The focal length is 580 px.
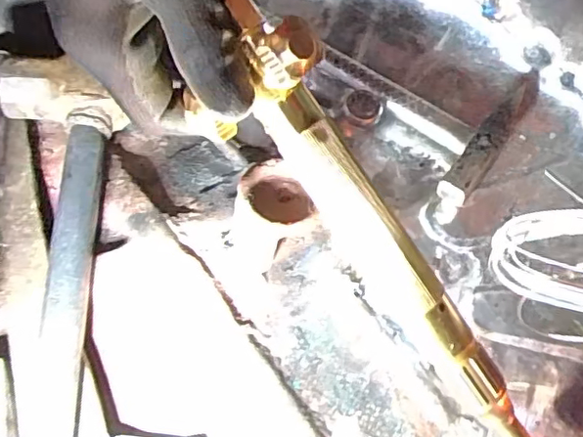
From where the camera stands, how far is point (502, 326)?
38.4 centimetres

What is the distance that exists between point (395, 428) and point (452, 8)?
1.146 ft

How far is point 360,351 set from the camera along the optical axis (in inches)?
14.89

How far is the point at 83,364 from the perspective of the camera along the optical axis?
0.360m

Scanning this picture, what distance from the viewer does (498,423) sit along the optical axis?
28.5 cm

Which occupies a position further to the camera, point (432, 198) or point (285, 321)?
point (432, 198)

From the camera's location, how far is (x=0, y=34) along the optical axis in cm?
48.2

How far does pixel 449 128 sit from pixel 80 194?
271mm

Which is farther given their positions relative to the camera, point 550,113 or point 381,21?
point 381,21

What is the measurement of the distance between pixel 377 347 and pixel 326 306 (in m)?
0.042

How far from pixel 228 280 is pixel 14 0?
1.017ft

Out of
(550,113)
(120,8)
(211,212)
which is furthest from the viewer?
(550,113)

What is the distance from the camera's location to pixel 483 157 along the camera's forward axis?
416mm

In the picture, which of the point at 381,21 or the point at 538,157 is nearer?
the point at 538,157

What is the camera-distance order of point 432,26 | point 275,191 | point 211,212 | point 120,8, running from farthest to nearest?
point 432,26 > point 211,212 > point 275,191 > point 120,8

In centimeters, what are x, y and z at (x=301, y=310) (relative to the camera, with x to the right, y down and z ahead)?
(0.7, 6.0, 38.0)

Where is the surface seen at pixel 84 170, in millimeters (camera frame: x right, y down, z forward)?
(-144, -34, 410)

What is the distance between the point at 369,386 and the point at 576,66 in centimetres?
29.5

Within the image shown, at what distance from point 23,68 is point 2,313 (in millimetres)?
177

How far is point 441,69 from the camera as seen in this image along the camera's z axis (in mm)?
486

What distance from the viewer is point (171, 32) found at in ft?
0.767

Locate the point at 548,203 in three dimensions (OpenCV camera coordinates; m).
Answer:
(0.191, -0.011, 0.421)

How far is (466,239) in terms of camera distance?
411 millimetres
